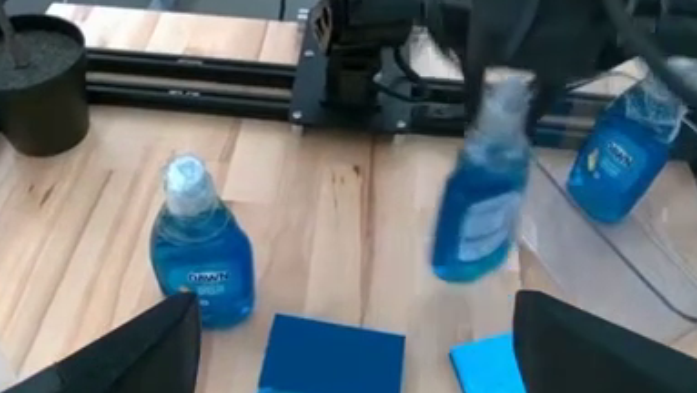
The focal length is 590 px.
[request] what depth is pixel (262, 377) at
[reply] 42.8 cm
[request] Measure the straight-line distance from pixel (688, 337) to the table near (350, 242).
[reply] 29.1 cm
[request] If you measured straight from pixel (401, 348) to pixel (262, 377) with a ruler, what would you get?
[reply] 10.8 cm
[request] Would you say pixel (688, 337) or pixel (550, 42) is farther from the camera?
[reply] pixel (688, 337)
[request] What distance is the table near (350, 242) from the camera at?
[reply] 53.4 cm
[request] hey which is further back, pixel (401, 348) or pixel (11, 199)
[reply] pixel (11, 199)
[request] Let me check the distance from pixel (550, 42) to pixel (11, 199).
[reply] 49.0 cm
